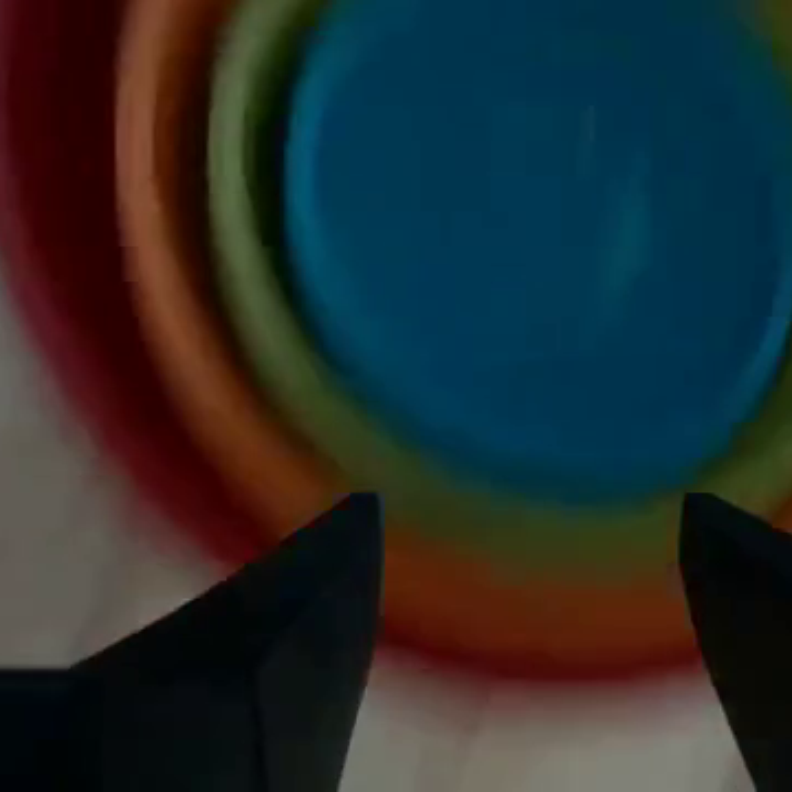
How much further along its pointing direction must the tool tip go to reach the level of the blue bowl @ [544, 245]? 10.3 cm
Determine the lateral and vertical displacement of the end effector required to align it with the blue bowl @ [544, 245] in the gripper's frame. 1.2 cm to the right / 2.7 cm up
